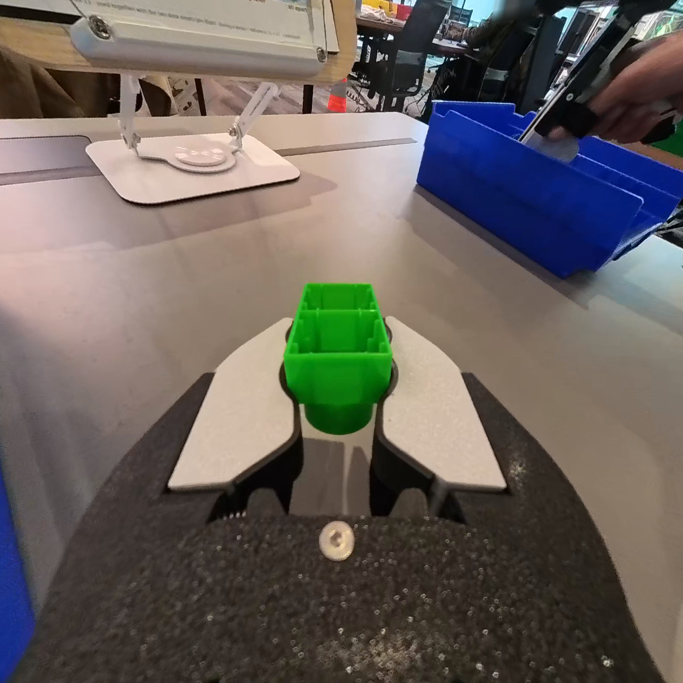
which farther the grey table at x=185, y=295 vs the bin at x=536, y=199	The bin.
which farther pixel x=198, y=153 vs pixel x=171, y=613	Pixel x=198, y=153.
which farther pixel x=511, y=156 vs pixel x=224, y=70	Pixel x=511, y=156.
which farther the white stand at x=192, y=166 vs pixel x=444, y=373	The white stand at x=192, y=166.
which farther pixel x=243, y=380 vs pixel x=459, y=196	Pixel x=459, y=196.
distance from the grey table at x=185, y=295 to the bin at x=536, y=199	39.0 cm.
